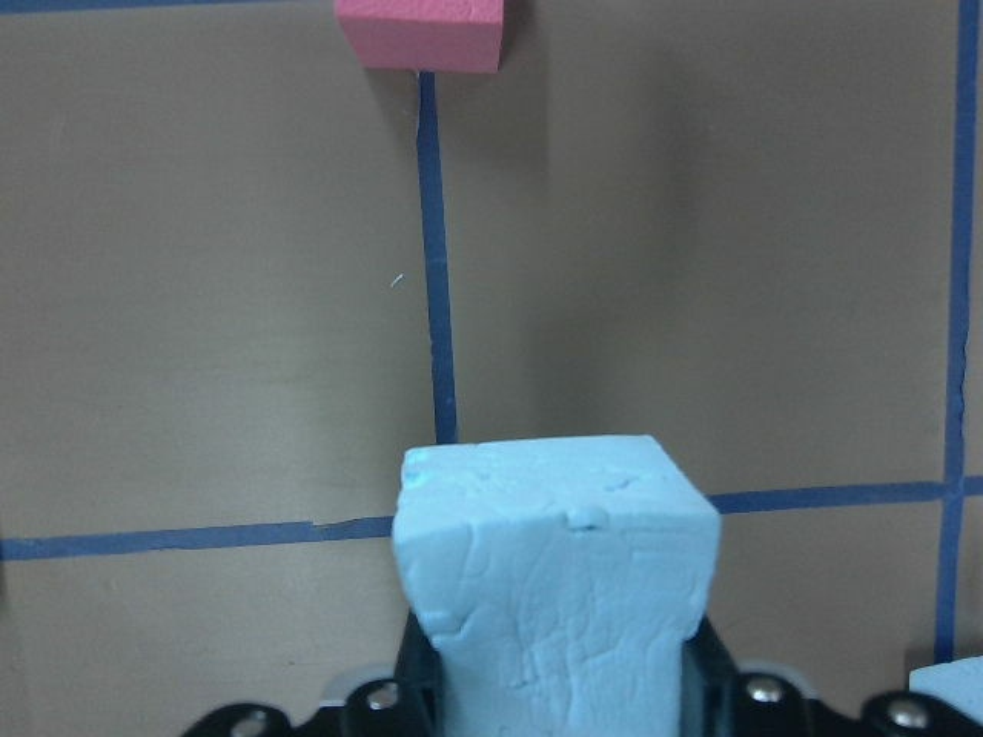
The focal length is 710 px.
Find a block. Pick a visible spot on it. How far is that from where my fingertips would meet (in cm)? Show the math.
Where the fingertips would meet: at (550, 625), depth ~ 16.0 cm
Block: at (558, 556), depth ~ 14.2 cm
Forward = object depth - fingertip depth = 14.2 - 16.0 = -1.8 cm
Right of the fingertips ~ 0.0 cm
Down from the fingertips ~ -2.1 cm
Distance = sqrt(forward**2 + right**2 + down**2) = sqrt((-1.8)**2 + 0.0**2 + (-2.1)**2) = 2.8 cm
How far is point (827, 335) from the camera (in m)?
0.343
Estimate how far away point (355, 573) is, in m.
0.347
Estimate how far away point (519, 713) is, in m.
0.146
